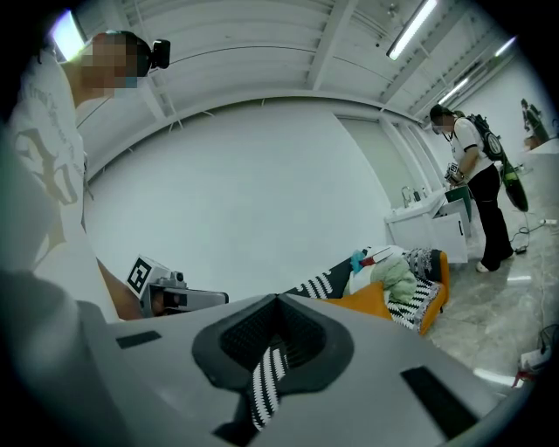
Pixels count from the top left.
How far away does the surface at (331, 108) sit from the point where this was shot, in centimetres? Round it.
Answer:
159
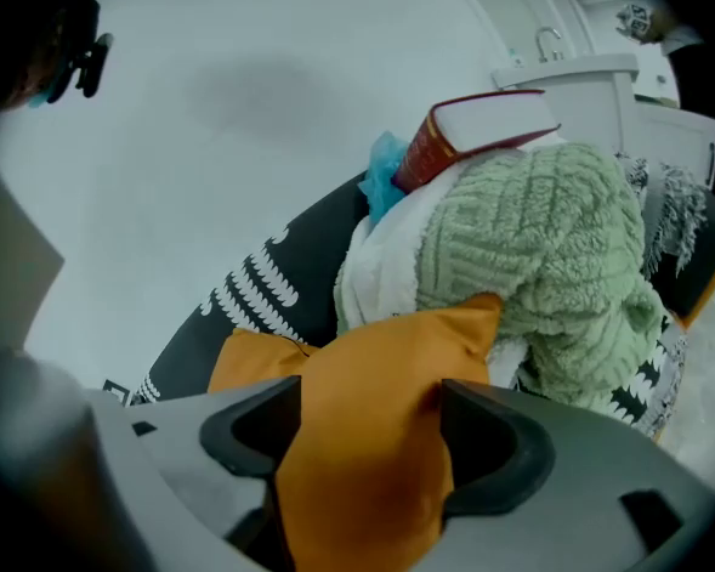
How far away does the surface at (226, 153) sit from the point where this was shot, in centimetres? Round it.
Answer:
32
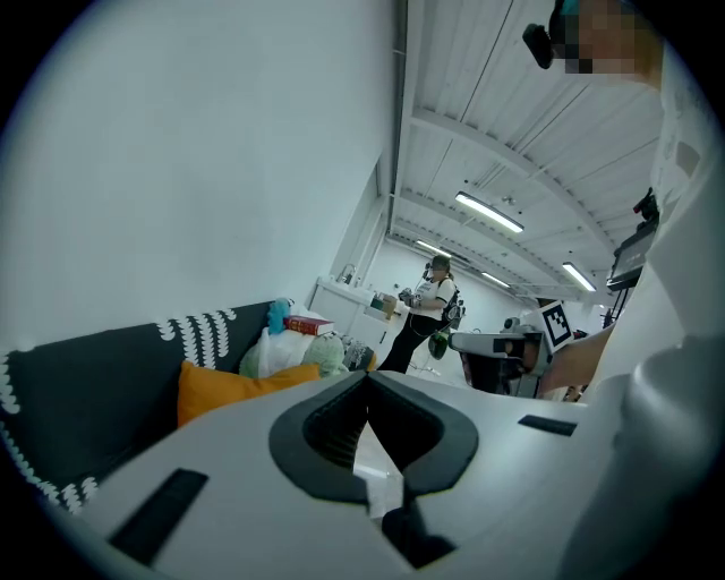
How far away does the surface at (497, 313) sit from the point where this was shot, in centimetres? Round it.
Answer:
439
